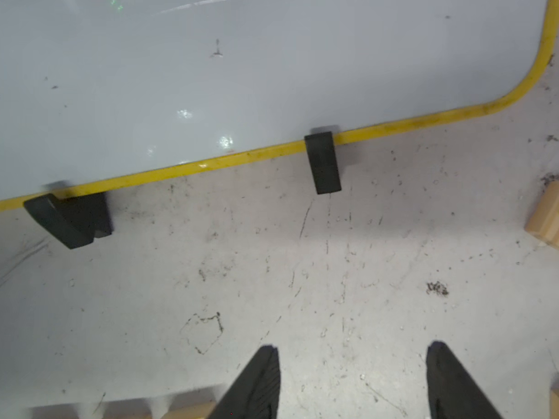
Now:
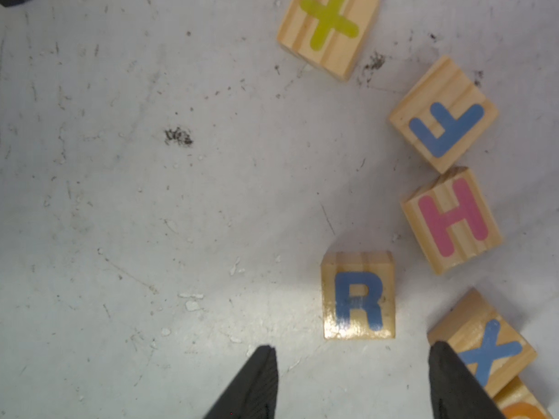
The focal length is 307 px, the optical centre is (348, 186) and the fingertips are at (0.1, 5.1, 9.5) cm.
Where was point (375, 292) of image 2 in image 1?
out of view
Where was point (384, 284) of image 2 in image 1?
out of view
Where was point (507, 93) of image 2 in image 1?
out of view
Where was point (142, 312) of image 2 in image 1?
out of view
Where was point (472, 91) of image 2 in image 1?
out of view
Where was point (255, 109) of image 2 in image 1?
[499, 271]
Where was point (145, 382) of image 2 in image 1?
out of view
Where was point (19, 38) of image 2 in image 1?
[322, 207]
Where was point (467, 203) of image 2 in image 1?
out of view
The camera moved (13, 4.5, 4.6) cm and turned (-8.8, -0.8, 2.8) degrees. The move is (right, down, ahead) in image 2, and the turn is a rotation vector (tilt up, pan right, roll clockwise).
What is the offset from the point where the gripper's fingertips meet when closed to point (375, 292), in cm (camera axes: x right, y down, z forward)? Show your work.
Same point in image 1: out of view, so can't triangulate
Estimated depth ≈ 12.3 cm
Right of the camera ≈ 1.1 cm
Down from the camera ≈ 4.0 cm
Offset = (right, down, depth) - fingertips = (1.1, 4.0, 12.3) - (0.1, 5.1, 9.5) = (1.0, -1.1, 2.8) cm
Between the fingers? no
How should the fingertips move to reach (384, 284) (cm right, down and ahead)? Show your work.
Same point in image 1: out of view, so can't triangulate
Estimated depth ≈ 12.3 cm
Right of the camera ≈ 1.4 cm
Down from the camera ≈ 3.7 cm
Offset = (right, down, depth) - fingertips = (1.4, 3.7, 12.3) - (0.1, 5.1, 9.5) = (1.3, -1.4, 2.8) cm
Between the fingers? no
